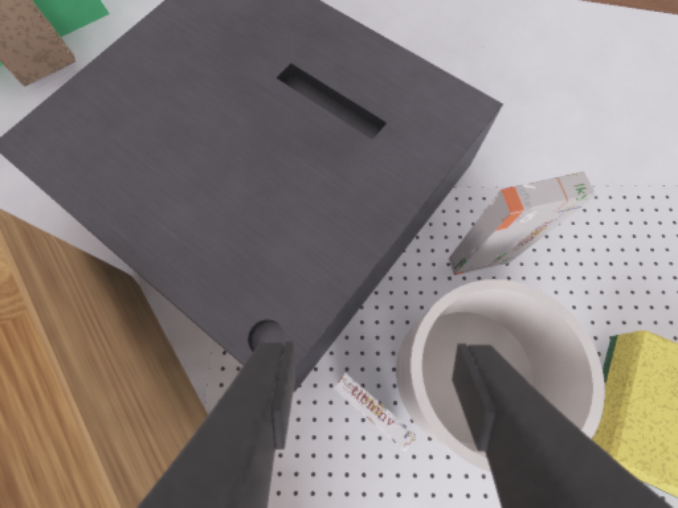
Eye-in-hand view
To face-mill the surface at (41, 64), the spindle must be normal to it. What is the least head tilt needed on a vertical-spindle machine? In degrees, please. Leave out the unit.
72

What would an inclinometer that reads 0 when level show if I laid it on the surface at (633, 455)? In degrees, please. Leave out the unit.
0

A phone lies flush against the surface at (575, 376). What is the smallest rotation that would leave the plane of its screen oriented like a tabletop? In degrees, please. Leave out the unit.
90

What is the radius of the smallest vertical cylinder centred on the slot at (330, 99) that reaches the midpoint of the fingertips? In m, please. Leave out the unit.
0.150

